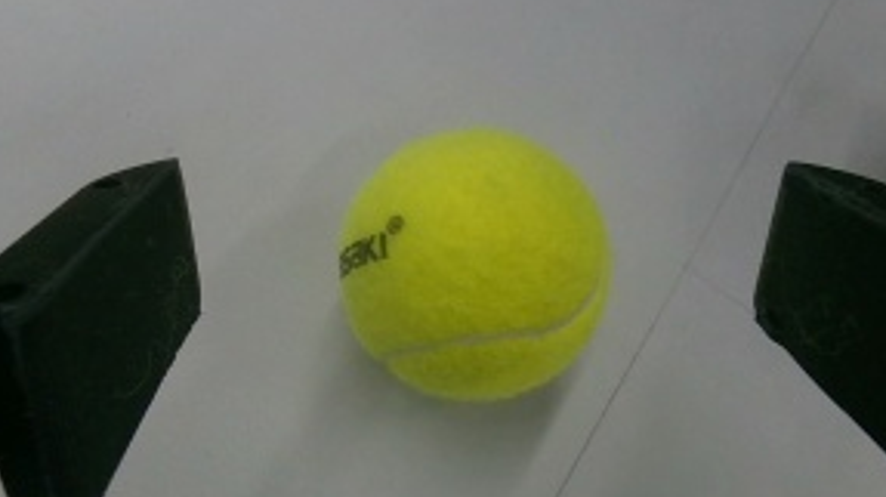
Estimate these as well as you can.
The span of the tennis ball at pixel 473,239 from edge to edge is 2.4 inches.
